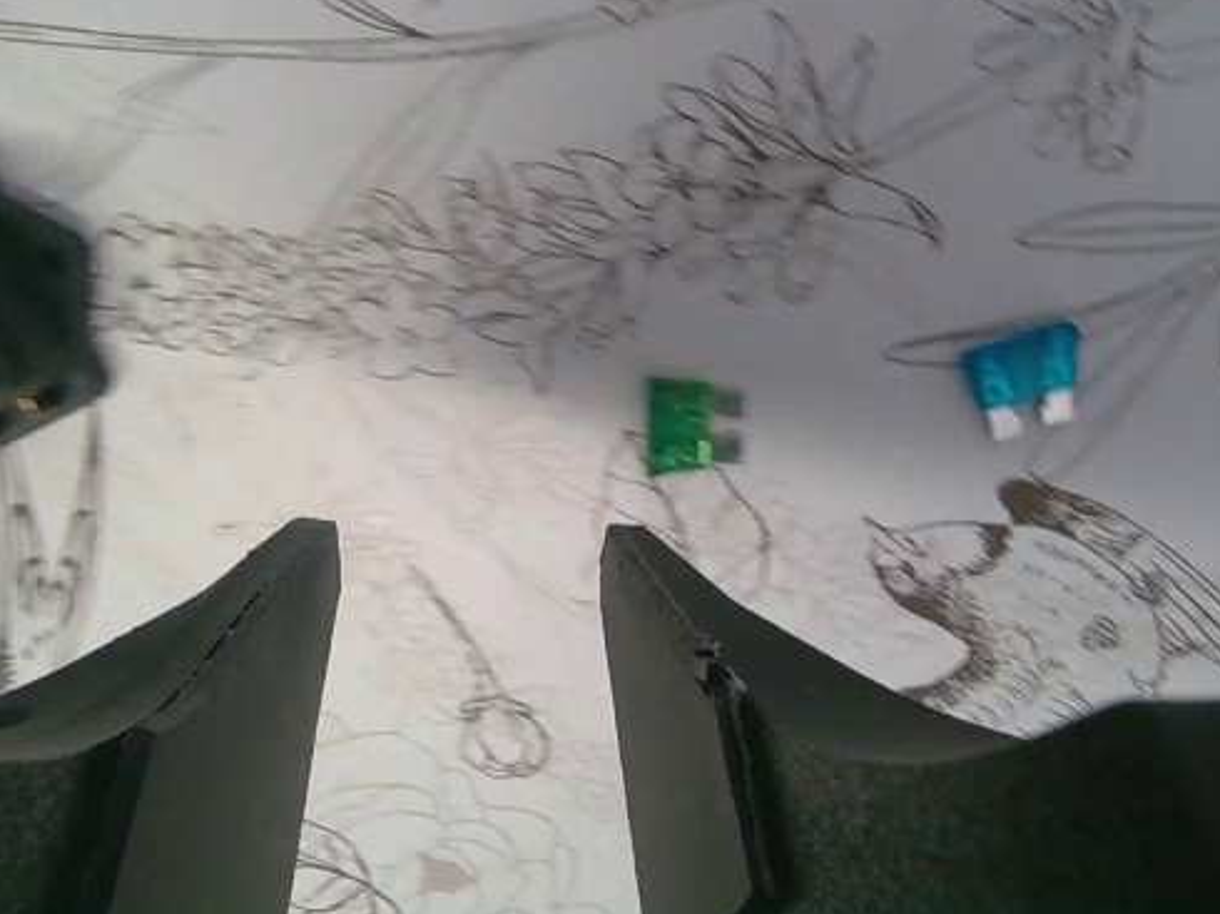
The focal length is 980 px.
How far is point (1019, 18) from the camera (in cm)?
15.8
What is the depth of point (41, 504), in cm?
20.4
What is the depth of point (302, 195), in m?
0.178
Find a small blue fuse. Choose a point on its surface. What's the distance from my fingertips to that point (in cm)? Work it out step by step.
Where the fingertips would meet: at (445, 545), depth ≈ 14.9 cm
Small blue fuse: at (1019, 369), depth ≈ 17.5 cm
Forward = object depth - fingertip depth = 17.5 - 14.9 = 2.6 cm
Right of the fingertips ≈ 10.2 cm
Down from the fingertips ≈ -2.8 cm
Distance = √(forward² + right² + down²) = √(2.6² + 10.2² + (-2.8)²) = 10.9 cm
